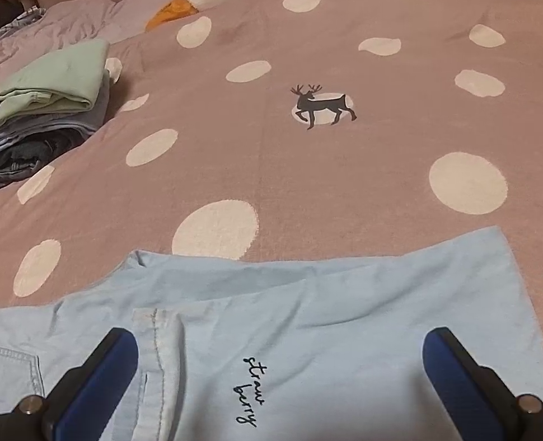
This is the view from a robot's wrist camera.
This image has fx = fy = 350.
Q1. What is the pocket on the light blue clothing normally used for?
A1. Carrying small items

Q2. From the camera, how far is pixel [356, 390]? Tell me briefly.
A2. Somewhere near 15.2 centimeters.

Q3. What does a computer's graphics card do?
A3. It processes and renders the images shown on the screen.

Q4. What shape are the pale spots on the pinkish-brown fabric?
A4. The pale spots are round, like polka dots.

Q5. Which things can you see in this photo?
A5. Light blue clothing, spotted fabric, stacked folded cloths, gripper fingers

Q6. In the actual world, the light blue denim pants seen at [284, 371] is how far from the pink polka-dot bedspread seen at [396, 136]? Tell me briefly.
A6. I get 22.9 centimeters.

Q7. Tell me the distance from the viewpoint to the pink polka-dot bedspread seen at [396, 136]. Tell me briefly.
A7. 29.4 centimeters, roughly.

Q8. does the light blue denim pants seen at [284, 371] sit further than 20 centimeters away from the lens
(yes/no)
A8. No

